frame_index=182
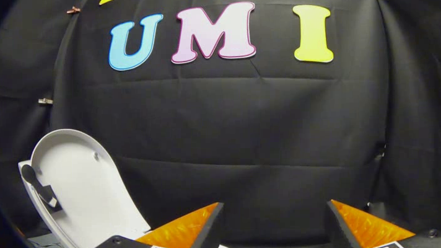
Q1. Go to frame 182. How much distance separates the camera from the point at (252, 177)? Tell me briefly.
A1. Close to 28.7 inches.

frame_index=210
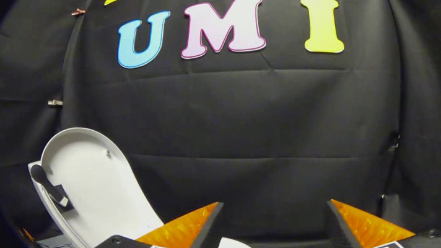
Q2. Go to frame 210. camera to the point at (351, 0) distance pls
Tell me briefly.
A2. Depth: 22.1 inches.

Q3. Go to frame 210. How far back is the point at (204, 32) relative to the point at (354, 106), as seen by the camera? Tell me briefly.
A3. 6.9 inches farther.

